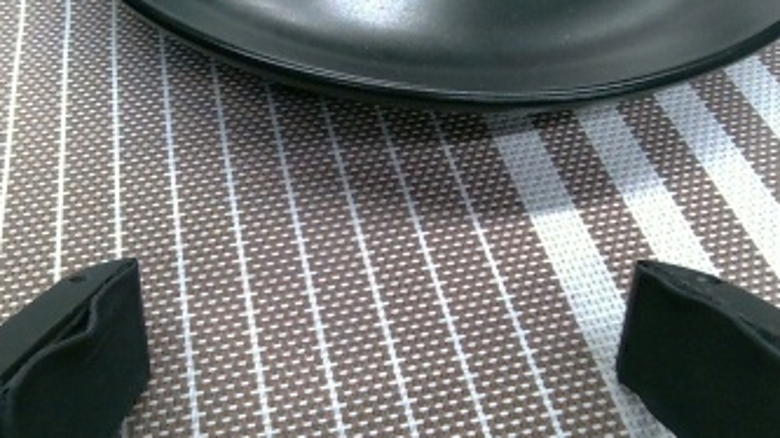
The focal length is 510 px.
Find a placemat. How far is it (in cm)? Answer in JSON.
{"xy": [387, 251], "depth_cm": 10.9}
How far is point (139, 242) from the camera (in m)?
0.110
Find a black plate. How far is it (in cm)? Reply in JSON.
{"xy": [455, 38], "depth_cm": 13.2}
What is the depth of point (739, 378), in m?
0.064
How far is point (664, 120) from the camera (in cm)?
12.5
